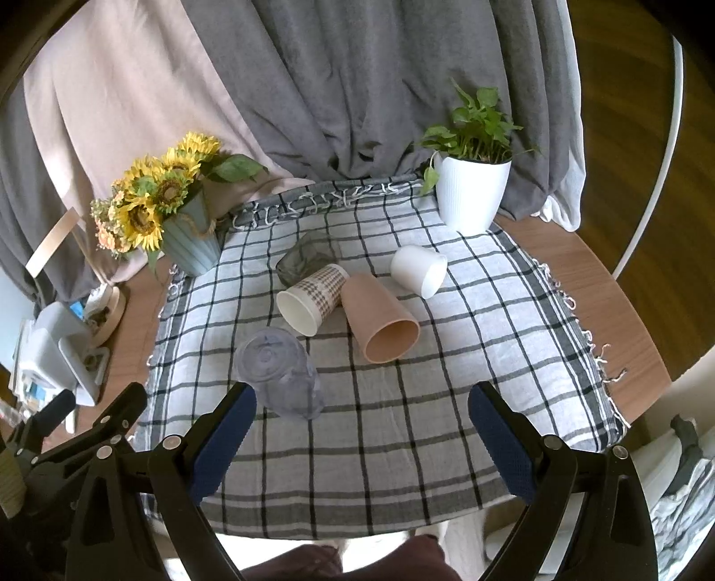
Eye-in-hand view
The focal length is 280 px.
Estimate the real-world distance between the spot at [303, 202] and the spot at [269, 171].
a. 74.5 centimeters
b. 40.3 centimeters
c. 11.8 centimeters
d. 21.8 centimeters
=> c
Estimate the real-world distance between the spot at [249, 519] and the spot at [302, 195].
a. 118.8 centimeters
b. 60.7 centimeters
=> b
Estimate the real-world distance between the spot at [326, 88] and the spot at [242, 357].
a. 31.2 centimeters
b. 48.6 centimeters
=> b
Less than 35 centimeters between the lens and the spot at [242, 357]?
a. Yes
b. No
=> a
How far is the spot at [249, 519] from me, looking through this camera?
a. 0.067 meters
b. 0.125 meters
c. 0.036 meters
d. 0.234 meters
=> d
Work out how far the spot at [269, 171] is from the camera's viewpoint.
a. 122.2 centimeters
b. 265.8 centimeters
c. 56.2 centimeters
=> c
